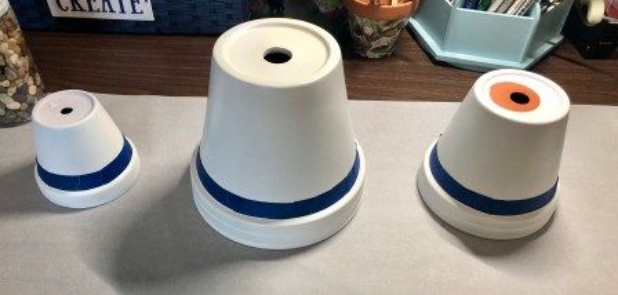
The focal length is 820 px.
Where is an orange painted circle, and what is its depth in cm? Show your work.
Pixel: (515, 97)
Opposite edges: (490, 90), (540, 104)
Size in pixels = √((540 - 490)² + (104 - 90)²) = 52 px
Actual size ≈ 4.4 cm
Distance = focal length · actual size / size in pixels = 820 · 4.4 / 52 = 69.4 cm
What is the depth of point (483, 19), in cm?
89.2
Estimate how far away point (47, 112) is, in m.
0.724
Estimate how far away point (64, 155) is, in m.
0.720
